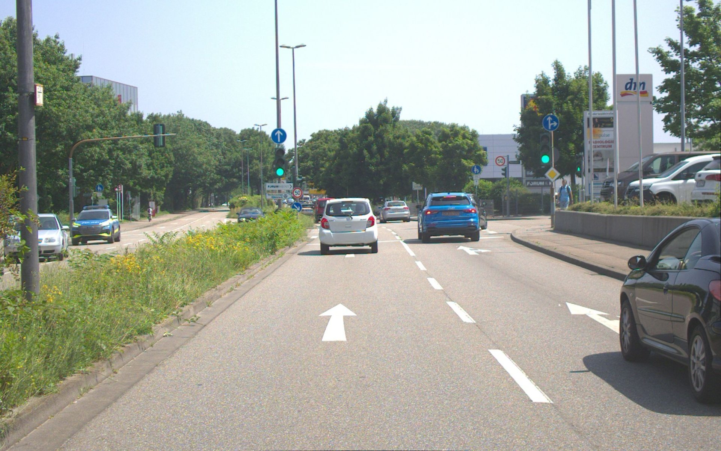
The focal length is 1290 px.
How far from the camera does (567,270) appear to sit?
26.7 meters

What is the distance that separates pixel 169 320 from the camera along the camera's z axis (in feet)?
43.7

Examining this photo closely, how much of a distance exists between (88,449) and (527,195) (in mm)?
72765

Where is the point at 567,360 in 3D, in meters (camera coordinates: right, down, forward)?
(1.99, 1.32, 12.23)

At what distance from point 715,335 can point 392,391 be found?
251 cm

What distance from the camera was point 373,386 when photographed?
10.5 metres

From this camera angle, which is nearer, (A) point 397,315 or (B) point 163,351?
(B) point 163,351

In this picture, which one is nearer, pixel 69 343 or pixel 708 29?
pixel 69 343

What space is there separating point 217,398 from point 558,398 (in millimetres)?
2629

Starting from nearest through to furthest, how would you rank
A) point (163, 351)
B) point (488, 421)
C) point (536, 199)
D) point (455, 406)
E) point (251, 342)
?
point (488, 421) < point (455, 406) < point (163, 351) < point (251, 342) < point (536, 199)

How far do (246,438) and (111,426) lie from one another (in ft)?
3.28

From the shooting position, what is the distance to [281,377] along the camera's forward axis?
35.9ft

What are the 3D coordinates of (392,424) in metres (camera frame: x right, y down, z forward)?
(0.24, 1.37, 8.71)

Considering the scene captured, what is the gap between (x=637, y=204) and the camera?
3699 centimetres

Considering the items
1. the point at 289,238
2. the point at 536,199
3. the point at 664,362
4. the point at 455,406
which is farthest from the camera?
the point at 536,199

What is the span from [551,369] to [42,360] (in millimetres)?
4735

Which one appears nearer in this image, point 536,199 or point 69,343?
point 69,343

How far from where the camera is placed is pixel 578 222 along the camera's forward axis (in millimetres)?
42859

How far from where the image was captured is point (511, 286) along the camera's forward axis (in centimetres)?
2221

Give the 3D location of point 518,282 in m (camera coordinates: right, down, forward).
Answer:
(2.91, 1.10, 23.30)

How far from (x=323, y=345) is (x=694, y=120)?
3321 centimetres

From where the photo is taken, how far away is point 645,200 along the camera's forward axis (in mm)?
36876

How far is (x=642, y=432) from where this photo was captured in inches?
336
